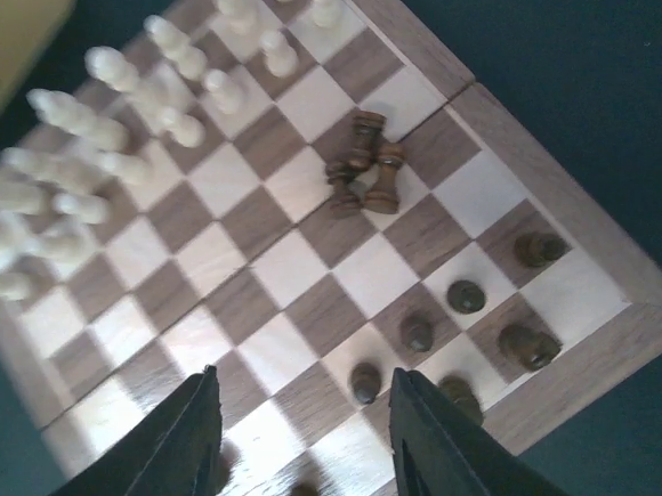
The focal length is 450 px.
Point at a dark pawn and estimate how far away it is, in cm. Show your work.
Pixel: (523, 346)
Opposite edges: (517, 363), (537, 330)
Apparent span = sqrt((537 - 517)**2 + (363 - 330)**2) = 39 px
Real span ~ 1.5 cm
Distance = focal length * real span / apparent span = 450 * 1.5 / 39 = 17.3 cm
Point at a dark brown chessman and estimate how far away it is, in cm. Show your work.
Pixel: (381, 198)
Opposite edges: (379, 212), (391, 143)
Apparent span = sqrt((391 - 379)**2 + (212 - 143)**2) = 70 px
Real span ~ 3.3 cm
Distance = focal length * real span / apparent span = 450 * 3.3 / 70 = 21.2 cm
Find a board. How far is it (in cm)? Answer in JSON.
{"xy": [221, 263], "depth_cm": 22.8}
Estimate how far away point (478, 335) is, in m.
0.20
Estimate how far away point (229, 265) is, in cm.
22.8
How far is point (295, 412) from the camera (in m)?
0.21
